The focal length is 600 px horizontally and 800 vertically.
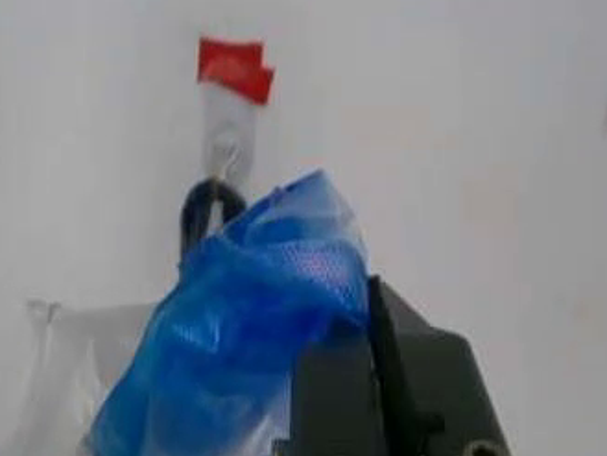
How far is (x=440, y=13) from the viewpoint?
433mm

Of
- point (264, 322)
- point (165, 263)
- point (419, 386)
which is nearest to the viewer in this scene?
point (419, 386)

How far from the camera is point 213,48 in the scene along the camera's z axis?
0.469 meters

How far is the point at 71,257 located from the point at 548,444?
0.388m

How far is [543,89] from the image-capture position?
418mm

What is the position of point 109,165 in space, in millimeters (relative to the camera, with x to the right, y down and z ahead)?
(-156, -37, 486)

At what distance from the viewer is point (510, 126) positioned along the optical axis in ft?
1.387

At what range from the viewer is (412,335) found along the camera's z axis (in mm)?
108

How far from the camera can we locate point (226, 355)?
122 mm

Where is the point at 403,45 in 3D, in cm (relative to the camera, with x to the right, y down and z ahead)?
(7.1, -9.6, 43.8)

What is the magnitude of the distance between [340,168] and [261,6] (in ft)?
0.357

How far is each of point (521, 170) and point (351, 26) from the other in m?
0.143

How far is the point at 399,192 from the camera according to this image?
0.438m

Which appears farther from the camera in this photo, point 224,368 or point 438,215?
point 438,215

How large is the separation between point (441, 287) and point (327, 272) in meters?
0.329

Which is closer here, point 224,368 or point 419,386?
point 419,386

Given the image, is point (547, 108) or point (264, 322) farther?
point (547, 108)

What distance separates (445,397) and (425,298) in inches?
13.61

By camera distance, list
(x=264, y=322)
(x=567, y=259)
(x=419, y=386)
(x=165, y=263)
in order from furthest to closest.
(x=165, y=263) > (x=567, y=259) > (x=264, y=322) > (x=419, y=386)

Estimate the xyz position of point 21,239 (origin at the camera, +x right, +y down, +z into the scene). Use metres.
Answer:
(-0.237, 0.008, 0.503)

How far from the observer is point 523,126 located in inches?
16.57

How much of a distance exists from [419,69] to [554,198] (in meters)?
0.116

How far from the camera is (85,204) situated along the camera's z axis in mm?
490
